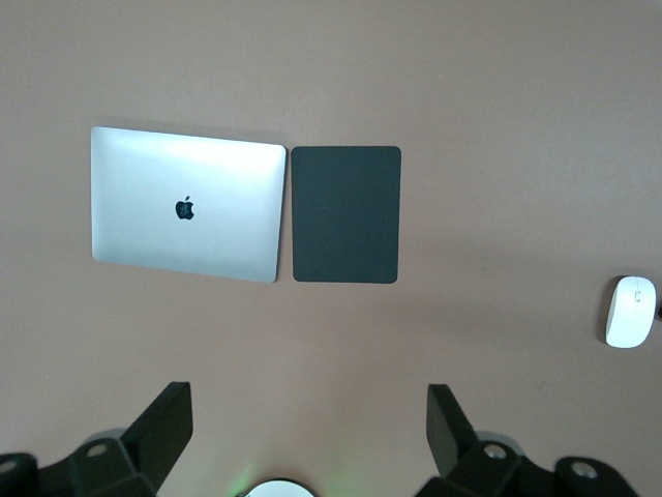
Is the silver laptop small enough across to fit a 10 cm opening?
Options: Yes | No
No
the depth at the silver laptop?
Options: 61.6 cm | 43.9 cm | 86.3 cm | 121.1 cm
61.6 cm
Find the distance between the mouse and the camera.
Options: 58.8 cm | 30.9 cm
58.8 cm
